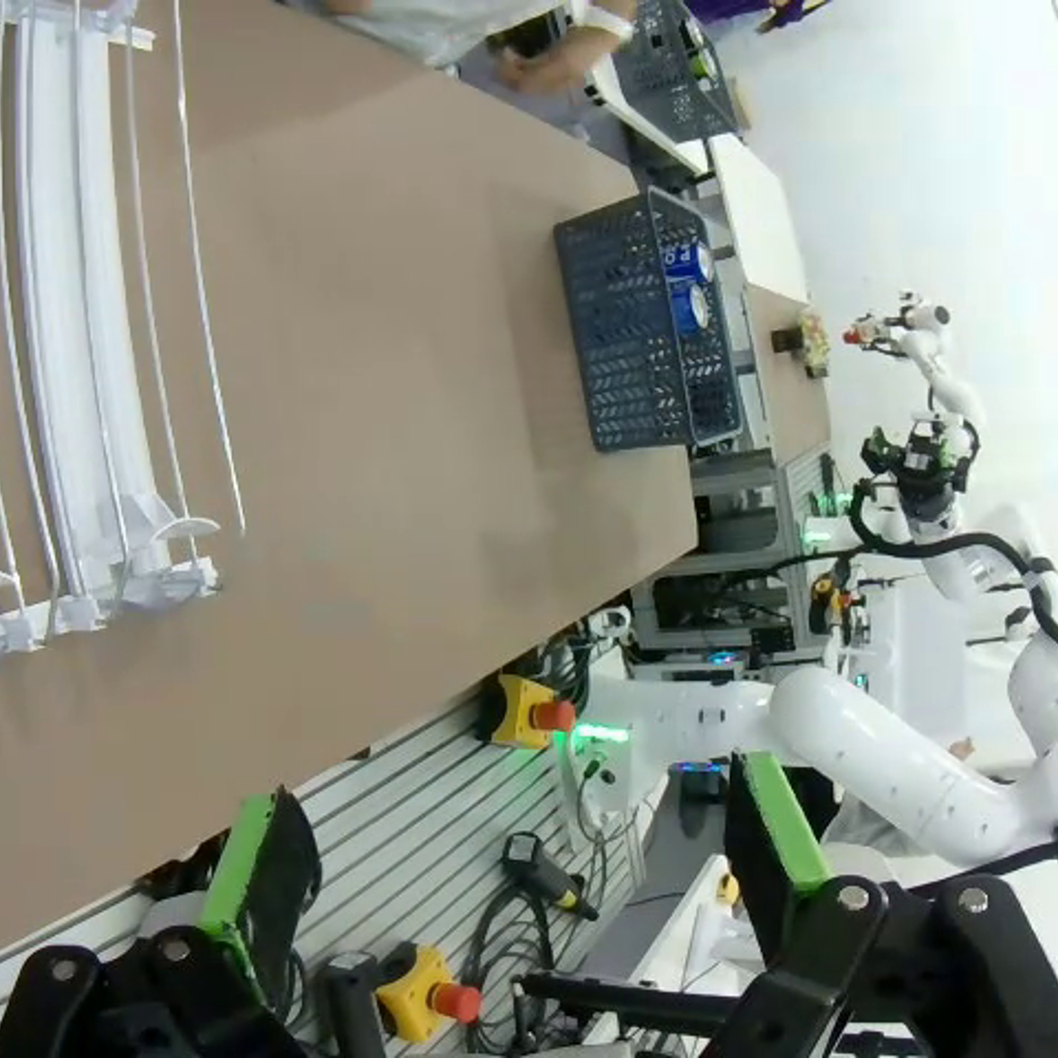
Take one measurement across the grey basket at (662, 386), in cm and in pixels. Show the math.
Real size ≈ 27.6 cm
Opposite edges: (626, 202), (671, 445)
Size in the image = √((671 − 626)² + (445 − 202)²) = 247 px
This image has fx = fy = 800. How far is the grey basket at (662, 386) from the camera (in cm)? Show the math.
Distance from the camera = focal length × real size ÷ size in the image = 800 × 27.6 ÷ 247 = 89.4 cm
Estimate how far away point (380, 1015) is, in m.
0.696
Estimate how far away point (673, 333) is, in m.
0.830
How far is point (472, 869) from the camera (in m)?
0.884
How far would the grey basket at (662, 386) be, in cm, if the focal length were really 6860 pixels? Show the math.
Distance from the camera = focal length × real size ÷ size in the image = 6860 × 27.6 ÷ 247 = 766.5 cm
